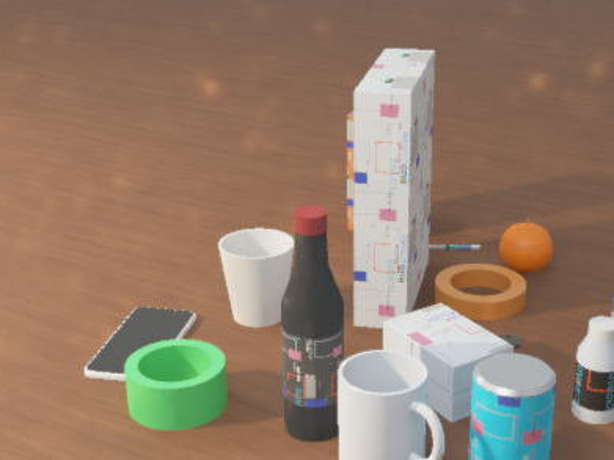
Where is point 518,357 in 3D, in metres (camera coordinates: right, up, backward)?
(0.194, -0.116, -0.979)

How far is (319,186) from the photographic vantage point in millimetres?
1719

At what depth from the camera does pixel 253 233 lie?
131.0 centimetres

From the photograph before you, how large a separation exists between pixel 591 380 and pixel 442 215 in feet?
1.874

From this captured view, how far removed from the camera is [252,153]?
187.4 centimetres

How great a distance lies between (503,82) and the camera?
2.283m

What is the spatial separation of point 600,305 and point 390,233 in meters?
0.298

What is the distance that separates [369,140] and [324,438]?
1.094 feet

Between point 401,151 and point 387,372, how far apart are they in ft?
0.889

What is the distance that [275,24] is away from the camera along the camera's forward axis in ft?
9.294

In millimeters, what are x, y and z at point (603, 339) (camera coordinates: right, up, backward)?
(291, -107, -1043)

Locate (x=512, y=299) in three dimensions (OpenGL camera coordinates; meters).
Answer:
(0.247, -0.083, -1.284)

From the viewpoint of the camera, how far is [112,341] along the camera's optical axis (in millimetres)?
1238

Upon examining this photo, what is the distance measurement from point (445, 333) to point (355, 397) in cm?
19.4

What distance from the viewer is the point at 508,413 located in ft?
3.057

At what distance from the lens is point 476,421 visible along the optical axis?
0.960 metres

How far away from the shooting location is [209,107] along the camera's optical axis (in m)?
2.133
